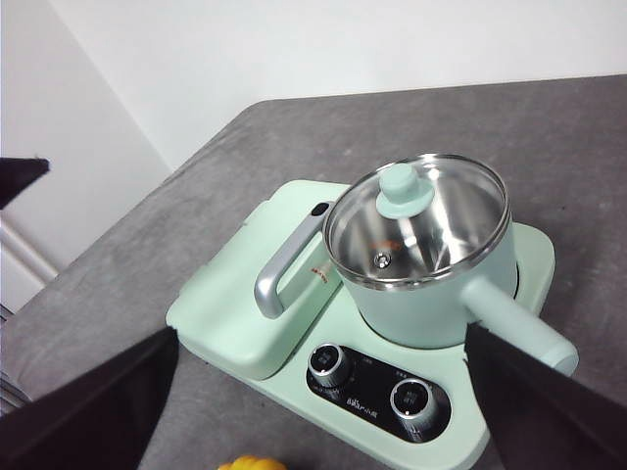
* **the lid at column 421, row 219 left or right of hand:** Right.
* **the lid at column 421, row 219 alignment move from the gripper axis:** Right: 8 cm, down: 5 cm.
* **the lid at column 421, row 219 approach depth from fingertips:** 24 cm.
